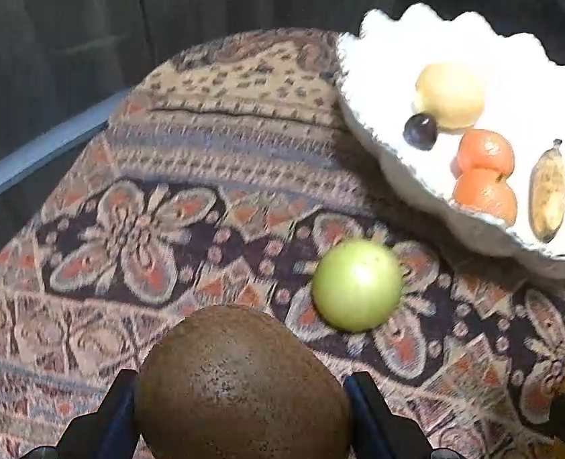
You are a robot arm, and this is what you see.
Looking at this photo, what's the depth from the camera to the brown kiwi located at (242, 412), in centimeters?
approx. 8.2 centimeters
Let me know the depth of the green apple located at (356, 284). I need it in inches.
approx. 7.7 inches
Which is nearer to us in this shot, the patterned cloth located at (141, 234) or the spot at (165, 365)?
the spot at (165, 365)
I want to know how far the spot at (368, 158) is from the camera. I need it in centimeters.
approx. 30.2 centimeters
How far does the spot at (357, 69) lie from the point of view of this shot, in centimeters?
approx. 28.4 centimeters
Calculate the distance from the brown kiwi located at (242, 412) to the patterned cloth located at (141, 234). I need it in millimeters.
approx. 183 millimeters
